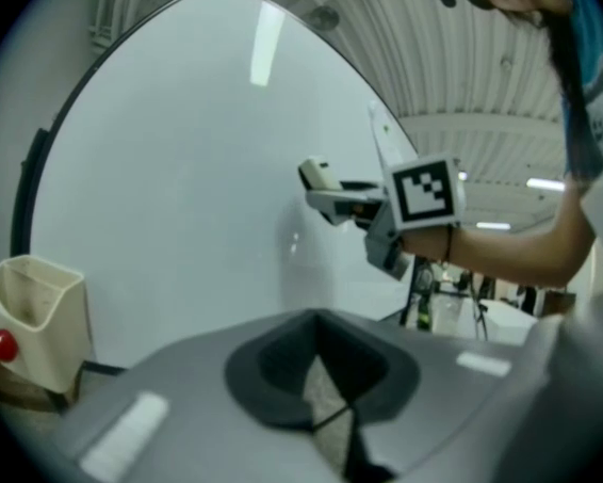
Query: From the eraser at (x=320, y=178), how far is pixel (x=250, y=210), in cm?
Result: About 12.1 cm.
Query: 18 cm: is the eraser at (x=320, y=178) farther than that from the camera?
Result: Yes
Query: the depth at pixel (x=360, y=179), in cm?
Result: It's about 40.6 cm away.
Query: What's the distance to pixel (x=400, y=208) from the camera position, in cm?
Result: Approximately 13.6 cm.
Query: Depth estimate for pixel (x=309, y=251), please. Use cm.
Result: About 32.5 cm from the camera.
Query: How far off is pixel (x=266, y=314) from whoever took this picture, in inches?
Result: About 11.1 in.
